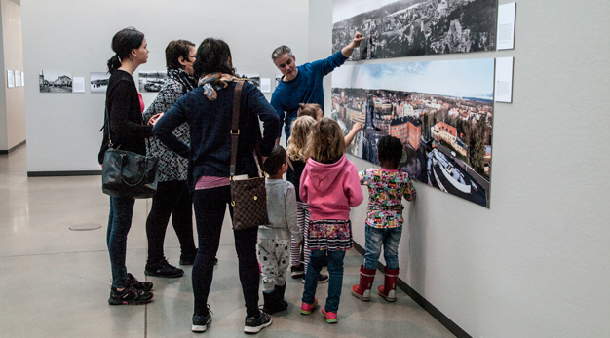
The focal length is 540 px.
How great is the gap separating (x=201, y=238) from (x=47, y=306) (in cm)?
163

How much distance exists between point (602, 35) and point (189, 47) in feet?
10.8

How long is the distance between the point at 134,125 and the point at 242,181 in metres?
1.08

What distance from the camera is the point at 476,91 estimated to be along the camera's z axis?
3277mm

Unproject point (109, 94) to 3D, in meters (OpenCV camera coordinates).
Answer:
(-1.44, -0.55, 3.98)

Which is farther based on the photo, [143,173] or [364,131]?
[364,131]

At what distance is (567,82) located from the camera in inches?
102

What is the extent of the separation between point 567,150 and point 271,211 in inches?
81.5

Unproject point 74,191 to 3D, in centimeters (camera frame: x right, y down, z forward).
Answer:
(-388, 38, 908)

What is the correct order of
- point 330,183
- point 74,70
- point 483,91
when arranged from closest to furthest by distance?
1. point 483,91
2. point 330,183
3. point 74,70

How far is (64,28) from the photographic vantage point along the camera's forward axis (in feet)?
33.8

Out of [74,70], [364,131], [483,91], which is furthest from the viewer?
[74,70]

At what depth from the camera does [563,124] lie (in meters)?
2.62

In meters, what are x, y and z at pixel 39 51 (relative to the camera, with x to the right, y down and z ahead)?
(-5.07, -2.25, 10.31)

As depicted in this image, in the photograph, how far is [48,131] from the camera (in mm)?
10508

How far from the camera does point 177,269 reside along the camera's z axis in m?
4.96

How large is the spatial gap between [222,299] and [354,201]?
1.49 m

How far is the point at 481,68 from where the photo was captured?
127 inches

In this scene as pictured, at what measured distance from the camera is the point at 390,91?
4.54 metres

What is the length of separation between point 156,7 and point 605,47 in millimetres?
9541

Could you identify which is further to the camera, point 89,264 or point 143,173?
point 89,264

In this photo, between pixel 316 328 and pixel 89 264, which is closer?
pixel 316 328

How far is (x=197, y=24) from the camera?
10.7 m
